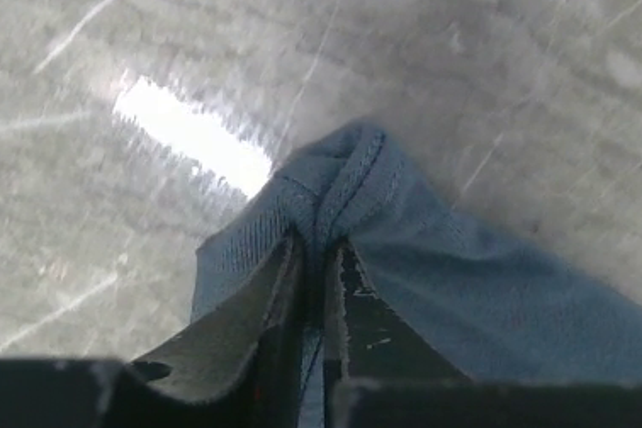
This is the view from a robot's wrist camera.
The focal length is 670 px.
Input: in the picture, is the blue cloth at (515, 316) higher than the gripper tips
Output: no
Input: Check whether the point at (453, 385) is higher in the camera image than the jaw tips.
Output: no
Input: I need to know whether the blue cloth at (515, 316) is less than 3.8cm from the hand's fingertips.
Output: no
